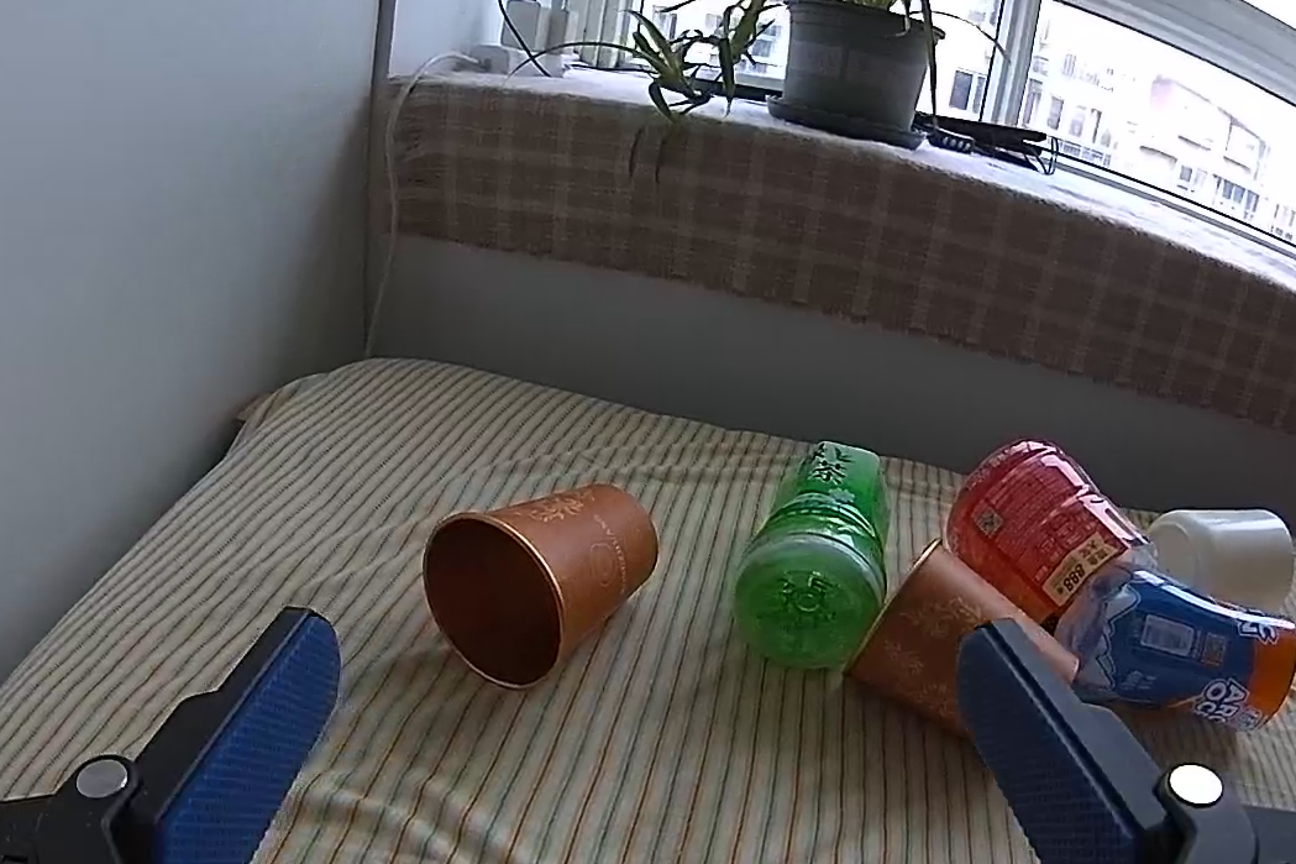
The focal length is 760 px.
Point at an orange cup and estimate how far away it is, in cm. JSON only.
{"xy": [572, 553], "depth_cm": 27.5}
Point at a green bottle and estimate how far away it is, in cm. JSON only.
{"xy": [812, 570], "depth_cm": 29.5}
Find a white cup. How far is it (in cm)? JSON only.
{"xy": [1238, 559], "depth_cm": 32.4}
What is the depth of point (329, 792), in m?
0.22
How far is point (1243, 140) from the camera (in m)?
1.05
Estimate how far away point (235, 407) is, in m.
0.48
